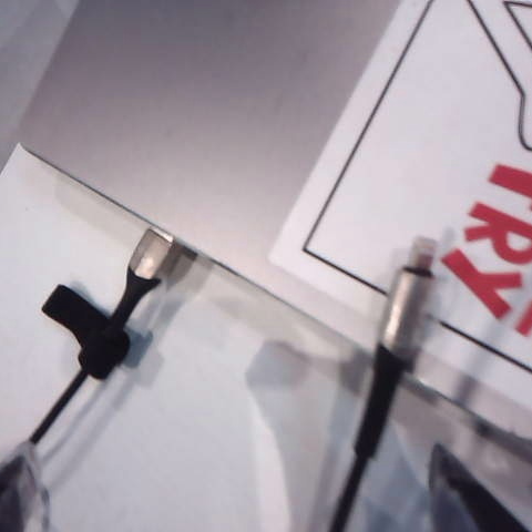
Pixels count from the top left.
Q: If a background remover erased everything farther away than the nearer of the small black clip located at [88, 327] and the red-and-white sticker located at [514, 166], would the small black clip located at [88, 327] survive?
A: No
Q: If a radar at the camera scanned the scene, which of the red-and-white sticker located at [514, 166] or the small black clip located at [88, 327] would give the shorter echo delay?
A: The red-and-white sticker
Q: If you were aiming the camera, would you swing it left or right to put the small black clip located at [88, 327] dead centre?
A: Left
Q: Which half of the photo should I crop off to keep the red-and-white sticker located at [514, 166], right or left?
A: Left
